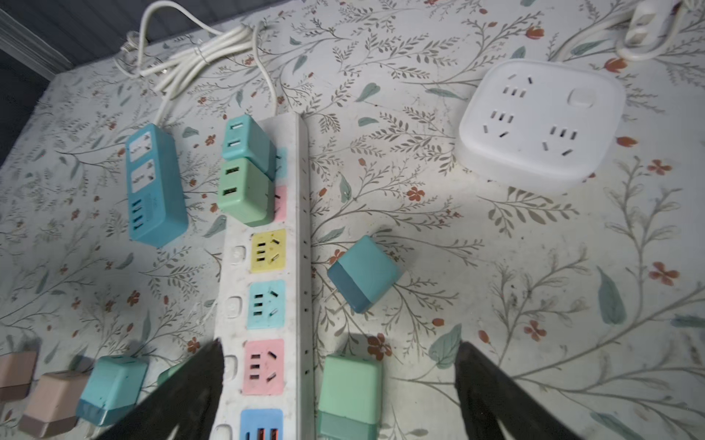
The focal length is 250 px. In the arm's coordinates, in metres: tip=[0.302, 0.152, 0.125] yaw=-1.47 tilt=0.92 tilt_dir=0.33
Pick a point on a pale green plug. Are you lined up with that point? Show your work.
Pale green plug: at (351, 384)
Spot straight below the gripper: (377, 343)
Error right in the image ≈ -0.016 m
Error up in the image ≈ -0.022 m
Image right, in the arm's axes = (cos(yaw), sin(yaw)) = (cos(-1.47), sin(-1.47)) = (0.101, -0.995)
Image up, in the arm's axes = (-sin(yaw), cos(yaw)) = (0.995, 0.101)
Move = error right · image right + error up · image up = -0.016 · (0.101, -0.995) + (-0.022) · (0.995, 0.101) = (-0.024, 0.014) m
Target = tip + move = (0.302, 0.152) + (-0.024, 0.014) = (0.278, 0.166) m
Distance to move = √((-0.024)² + 0.014²) = 0.028 m
Lined up (within 0.02 m)? 0.028 ≥ 0.02, so no
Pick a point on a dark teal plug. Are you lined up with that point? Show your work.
Dark teal plug: at (362, 271)
Spot straight below the gripper: (377, 343)
Error right in the image ≈ -0.005 m
Error up in the image ≈ 0.048 m
Image right, in the arm's axes = (cos(yaw), sin(yaw)) = (cos(-1.47), sin(-1.47)) = (0.101, -0.995)
Image up, in the arm's axes = (-sin(yaw), cos(yaw)) = (0.995, 0.101)
Move = error right · image right + error up · image up = -0.005 · (0.101, -0.995) + 0.048 · (0.995, 0.101) = (0.047, 0.010) m
Target = tip + move = (0.302, 0.152) + (0.047, 0.010) = (0.349, 0.162) m
Distance to move = √(0.047² + 0.010²) = 0.048 m
Lined up (within 0.02 m)? 0.048 ≥ 0.02, so no
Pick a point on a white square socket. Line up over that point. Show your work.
White square socket: at (541, 122)
Spot straight below the gripper: (377, 343)
Error right in the image ≈ 0.139 m
Error up in the image ≈ 0.145 m
Image right, in the arm's axes = (cos(yaw), sin(yaw)) = (cos(-1.47), sin(-1.47)) = (0.101, -0.995)
Image up, in the arm's axes = (-sin(yaw), cos(yaw)) = (0.995, 0.101)
Move = error right · image right + error up · image up = 0.139 · (0.101, -0.995) + 0.145 · (0.995, 0.101) = (0.158, -0.124) m
Target = tip + move = (0.302, 0.152) + (0.158, -0.124) = (0.460, 0.028) m
Distance to move = √(0.158² + (-0.124)²) = 0.201 m
Lined up already (within 0.02 m)? 0.201 ≥ 0.02, so no
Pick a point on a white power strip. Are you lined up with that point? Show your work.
White power strip: at (267, 266)
Spot straight below the gripper: (377, 343)
Error right in the image ≈ -0.087 m
Error up in the image ≈ 0.056 m
Image right, in the arm's axes = (cos(yaw), sin(yaw)) = (cos(-1.47), sin(-1.47)) = (0.101, -0.995)
Image up, in the arm's axes = (-sin(yaw), cos(yaw)) = (0.995, 0.101)
Move = error right · image right + error up · image up = -0.087 · (0.101, -0.995) + 0.056 · (0.995, 0.101) = (0.047, 0.092) m
Target = tip + move = (0.302, 0.152) + (0.047, 0.092) = (0.349, 0.244) m
Distance to move = √(0.047² + 0.092²) = 0.103 m
Lined up (within 0.02 m)? 0.103 ≥ 0.02, so no
